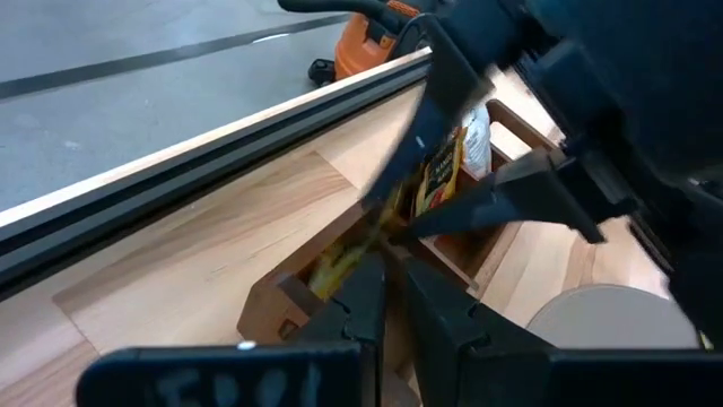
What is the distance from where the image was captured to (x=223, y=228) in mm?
205

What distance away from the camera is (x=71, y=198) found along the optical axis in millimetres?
167

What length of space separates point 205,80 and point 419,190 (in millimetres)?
1563

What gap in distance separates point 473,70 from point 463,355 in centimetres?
9.0

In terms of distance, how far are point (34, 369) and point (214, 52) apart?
5.776 feet

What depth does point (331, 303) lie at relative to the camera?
7.4 cm

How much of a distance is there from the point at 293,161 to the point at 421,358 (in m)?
0.194

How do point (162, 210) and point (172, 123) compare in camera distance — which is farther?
point (172, 123)

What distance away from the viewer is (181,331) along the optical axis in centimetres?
16.7

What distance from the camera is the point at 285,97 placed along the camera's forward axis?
1615 mm

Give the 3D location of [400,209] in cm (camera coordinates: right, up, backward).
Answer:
(1.8, -0.1, -18.7)

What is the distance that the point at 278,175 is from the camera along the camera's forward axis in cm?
24.3

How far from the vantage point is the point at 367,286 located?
0.083 meters

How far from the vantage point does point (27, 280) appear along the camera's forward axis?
0.154 m

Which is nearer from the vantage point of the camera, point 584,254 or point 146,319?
point 146,319

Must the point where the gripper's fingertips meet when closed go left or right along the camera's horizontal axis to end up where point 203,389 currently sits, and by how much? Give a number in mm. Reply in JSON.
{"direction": "left", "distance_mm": 26}

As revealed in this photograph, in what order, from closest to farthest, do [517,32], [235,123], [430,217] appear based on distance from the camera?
[517,32] < [430,217] < [235,123]

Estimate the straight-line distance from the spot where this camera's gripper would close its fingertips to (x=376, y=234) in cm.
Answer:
5.9

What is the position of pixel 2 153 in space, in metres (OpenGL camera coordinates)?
(-1.016, 0.151, -1.017)

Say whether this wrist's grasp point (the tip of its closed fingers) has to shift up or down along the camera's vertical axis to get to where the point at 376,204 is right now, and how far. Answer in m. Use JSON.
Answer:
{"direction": "up", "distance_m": 0.020}

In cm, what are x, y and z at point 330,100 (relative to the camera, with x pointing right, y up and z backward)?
(-2.7, 8.4, -28.7)

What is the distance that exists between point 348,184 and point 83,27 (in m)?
1.744

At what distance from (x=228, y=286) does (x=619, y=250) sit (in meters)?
0.353

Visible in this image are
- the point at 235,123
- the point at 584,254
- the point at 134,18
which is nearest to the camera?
the point at 235,123

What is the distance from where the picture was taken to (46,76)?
1231 mm

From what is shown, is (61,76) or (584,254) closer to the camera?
(584,254)

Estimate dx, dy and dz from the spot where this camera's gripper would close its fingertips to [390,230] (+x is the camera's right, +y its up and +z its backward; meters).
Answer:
(0.002, 0.008, -0.061)
